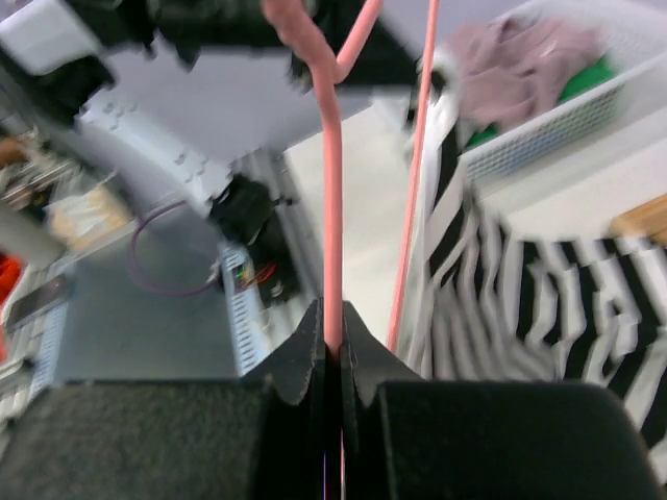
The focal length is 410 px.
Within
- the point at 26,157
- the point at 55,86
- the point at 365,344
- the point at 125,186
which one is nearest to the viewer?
the point at 365,344

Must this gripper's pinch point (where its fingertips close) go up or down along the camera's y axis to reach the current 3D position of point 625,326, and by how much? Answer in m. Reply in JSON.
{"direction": "down", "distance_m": 0.051}

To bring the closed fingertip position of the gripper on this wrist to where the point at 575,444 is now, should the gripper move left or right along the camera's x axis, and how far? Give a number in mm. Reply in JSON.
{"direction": "right", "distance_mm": 20}

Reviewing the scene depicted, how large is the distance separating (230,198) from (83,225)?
49.4 centimetres

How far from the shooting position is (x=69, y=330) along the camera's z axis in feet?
2.380

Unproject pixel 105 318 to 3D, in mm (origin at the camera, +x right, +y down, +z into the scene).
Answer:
(-408, 112, 712)

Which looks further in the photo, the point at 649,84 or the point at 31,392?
the point at 31,392

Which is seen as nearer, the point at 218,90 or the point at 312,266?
the point at 312,266

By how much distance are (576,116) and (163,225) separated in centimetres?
73.3

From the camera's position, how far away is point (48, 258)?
2.899ft

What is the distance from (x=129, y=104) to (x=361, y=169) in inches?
14.41

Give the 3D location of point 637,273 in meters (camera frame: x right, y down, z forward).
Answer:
(0.300, 0.019, 0.403)

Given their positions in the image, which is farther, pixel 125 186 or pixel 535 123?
pixel 125 186

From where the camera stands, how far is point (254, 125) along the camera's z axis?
82.5 centimetres

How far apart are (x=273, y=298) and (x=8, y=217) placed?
619 millimetres

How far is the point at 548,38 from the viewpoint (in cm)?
51.5

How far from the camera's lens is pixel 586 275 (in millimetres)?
435

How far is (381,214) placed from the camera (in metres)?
0.632

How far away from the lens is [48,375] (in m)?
0.674

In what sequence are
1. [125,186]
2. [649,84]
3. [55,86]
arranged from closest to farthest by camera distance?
[55,86], [649,84], [125,186]

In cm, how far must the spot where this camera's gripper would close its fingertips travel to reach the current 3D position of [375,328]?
38.0

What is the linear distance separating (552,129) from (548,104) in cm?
3.2

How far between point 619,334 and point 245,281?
49.1 centimetres

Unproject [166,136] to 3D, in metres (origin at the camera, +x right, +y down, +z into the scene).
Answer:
(-0.221, -0.151, 0.523)

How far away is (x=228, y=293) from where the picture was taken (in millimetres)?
643

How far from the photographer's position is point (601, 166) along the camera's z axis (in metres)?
0.546

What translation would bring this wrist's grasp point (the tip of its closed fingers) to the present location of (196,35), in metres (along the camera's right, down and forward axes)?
(-0.101, -0.178, 0.144)
